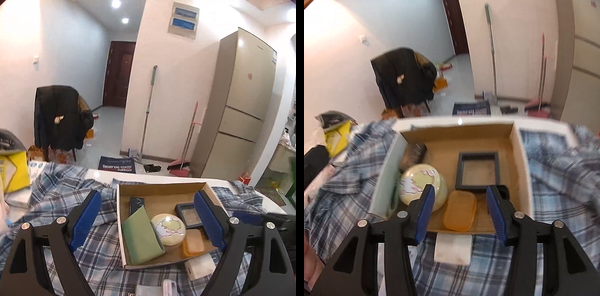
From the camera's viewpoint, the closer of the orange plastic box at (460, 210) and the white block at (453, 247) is the white block.
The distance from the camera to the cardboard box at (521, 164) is 197 mm.
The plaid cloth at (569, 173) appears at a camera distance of 167 mm.
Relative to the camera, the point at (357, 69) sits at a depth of 1252 mm.
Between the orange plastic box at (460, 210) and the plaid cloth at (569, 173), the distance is 187 mm.
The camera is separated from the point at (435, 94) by 2018 mm.
